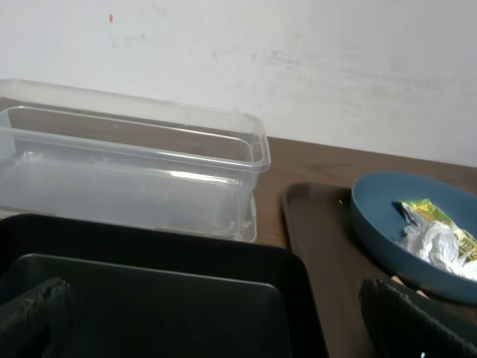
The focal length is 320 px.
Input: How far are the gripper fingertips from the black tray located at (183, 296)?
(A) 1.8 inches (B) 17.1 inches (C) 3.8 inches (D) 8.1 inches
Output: D
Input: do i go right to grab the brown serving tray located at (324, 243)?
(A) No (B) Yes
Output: B
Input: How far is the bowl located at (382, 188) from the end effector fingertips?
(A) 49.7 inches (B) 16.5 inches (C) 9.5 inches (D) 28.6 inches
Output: B
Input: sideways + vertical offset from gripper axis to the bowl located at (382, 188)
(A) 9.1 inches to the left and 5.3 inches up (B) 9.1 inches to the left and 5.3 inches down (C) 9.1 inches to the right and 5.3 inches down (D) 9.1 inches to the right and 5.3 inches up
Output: C
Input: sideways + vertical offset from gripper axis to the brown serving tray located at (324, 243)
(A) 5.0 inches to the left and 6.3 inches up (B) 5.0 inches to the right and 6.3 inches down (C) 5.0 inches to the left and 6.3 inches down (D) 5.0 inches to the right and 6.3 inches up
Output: B
